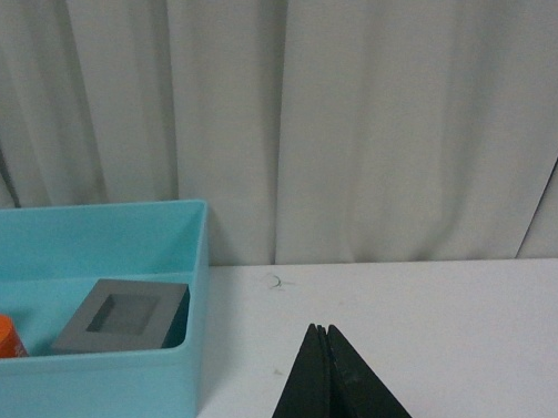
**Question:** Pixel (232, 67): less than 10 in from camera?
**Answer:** No

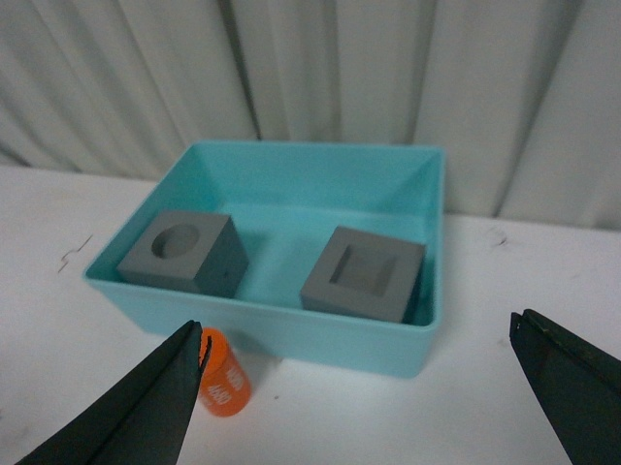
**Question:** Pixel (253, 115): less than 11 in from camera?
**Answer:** No

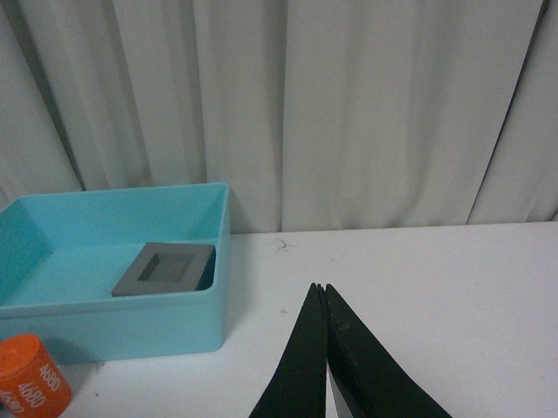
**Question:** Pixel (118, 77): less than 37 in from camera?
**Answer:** Yes

